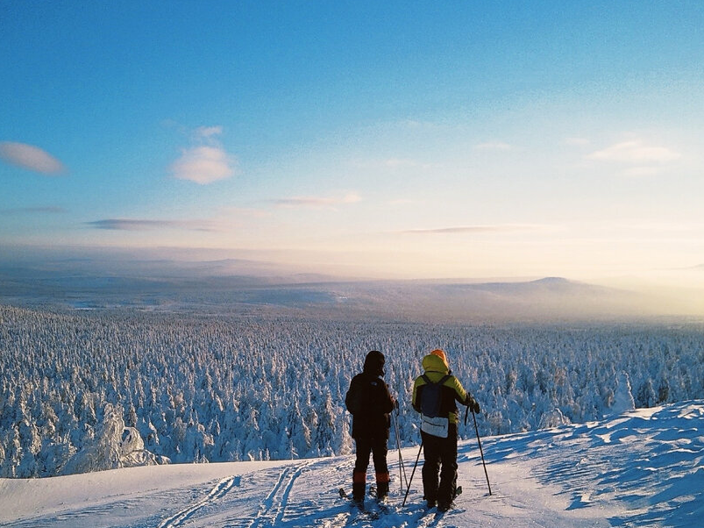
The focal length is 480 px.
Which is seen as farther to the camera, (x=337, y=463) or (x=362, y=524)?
(x=337, y=463)

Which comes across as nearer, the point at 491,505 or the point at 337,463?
the point at 491,505

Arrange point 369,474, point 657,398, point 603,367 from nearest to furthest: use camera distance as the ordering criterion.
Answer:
point 369,474 < point 657,398 < point 603,367

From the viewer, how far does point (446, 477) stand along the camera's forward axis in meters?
6.25

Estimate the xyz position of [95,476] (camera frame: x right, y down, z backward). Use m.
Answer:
(-5.58, 4.67, -10.27)

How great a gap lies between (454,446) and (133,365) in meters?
78.5

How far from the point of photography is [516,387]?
5743cm

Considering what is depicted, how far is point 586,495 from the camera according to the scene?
19.8ft

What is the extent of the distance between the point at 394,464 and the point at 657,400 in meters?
52.3

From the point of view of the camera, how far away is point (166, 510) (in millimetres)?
6983

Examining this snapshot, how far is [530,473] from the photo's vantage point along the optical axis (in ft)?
25.0

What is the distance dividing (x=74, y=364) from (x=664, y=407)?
78.8 metres

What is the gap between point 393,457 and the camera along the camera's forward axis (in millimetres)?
10255

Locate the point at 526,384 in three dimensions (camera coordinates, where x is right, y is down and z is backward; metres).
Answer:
(21.91, 15.46, -60.40)

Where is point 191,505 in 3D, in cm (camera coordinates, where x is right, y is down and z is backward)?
(-245, 372, -721)

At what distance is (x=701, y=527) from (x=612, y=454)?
126 inches

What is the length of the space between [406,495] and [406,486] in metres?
1.20

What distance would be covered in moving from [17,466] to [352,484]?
35.7 metres

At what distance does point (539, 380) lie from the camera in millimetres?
62334

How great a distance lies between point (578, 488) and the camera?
637 centimetres

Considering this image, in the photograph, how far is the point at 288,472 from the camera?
930 centimetres

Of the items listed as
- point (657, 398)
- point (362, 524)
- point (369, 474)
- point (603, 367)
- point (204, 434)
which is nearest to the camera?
point (362, 524)

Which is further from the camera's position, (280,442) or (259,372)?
(259,372)
